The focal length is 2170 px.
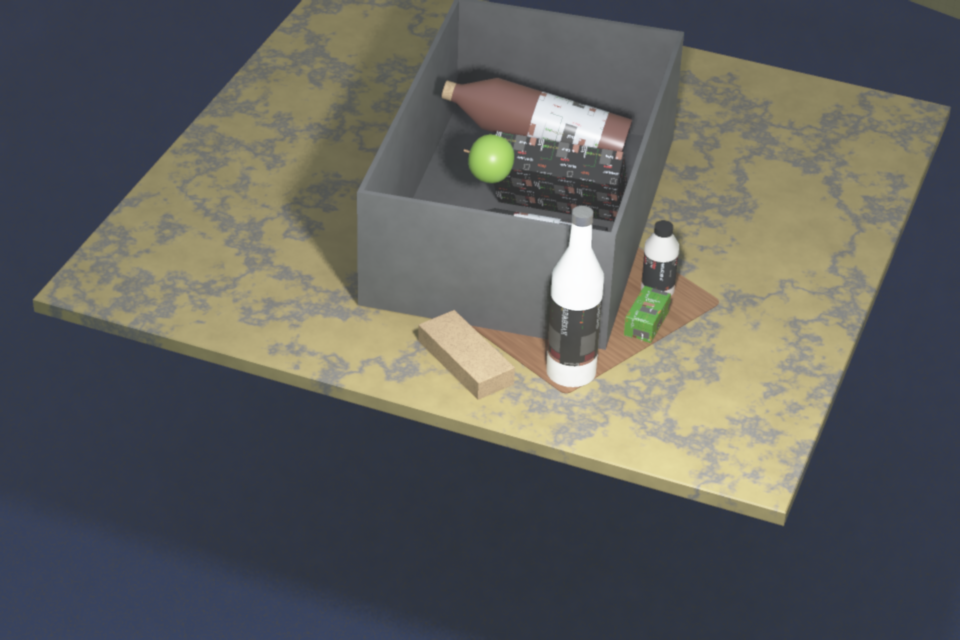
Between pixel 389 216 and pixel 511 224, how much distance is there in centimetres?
19.2

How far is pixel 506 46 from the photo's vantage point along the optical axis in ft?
12.387

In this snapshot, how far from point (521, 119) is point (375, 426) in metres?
1.108

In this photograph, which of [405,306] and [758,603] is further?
[758,603]

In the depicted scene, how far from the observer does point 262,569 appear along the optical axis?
4.137 m

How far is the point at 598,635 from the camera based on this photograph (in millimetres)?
4031

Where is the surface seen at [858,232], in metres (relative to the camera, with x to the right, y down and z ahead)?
(0.632, -0.146, 3.625)

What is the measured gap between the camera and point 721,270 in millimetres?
3534

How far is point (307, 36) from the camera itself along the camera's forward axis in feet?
13.295

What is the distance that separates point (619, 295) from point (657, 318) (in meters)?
0.080

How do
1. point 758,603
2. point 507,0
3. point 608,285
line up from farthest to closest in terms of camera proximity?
point 507,0, point 758,603, point 608,285

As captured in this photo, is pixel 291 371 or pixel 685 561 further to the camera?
pixel 685 561

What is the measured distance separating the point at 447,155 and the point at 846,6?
7.792ft

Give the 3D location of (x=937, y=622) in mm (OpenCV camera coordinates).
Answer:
(860, 569, 4081)

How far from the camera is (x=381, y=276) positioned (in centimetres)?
338.5

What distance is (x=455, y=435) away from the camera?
175.10 inches

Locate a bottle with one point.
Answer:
(537, 114)

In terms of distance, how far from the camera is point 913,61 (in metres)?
5.613
